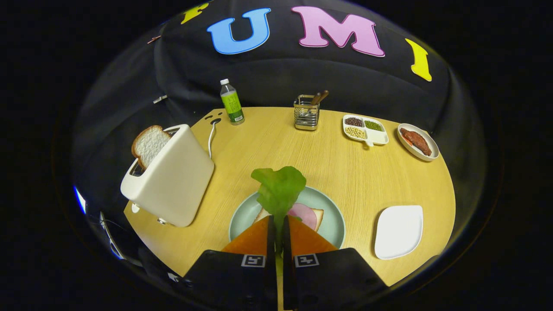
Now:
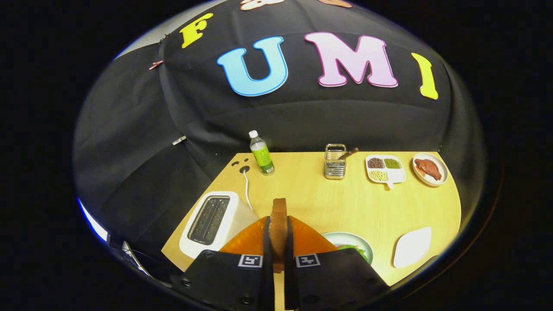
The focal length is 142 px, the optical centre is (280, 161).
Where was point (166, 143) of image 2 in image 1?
[147, 102]
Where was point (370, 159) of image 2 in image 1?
[348, 118]
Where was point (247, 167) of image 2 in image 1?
[218, 119]
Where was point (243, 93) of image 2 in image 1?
[224, 52]
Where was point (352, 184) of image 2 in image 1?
[324, 137]
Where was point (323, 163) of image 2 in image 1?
[294, 114]
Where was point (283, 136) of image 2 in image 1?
[258, 91]
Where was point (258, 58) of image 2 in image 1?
[244, 24]
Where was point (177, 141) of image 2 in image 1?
[158, 100]
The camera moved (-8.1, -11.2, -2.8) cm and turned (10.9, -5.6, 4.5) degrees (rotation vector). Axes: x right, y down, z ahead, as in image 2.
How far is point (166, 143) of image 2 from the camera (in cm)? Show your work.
In image 1: (147, 102)
Lens distortion: too large to triangulate
Depth ≈ 68.1 cm
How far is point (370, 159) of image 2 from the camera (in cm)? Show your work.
In image 1: (348, 118)
Lens distortion: too large to triangulate
Depth ≈ 51.4 cm
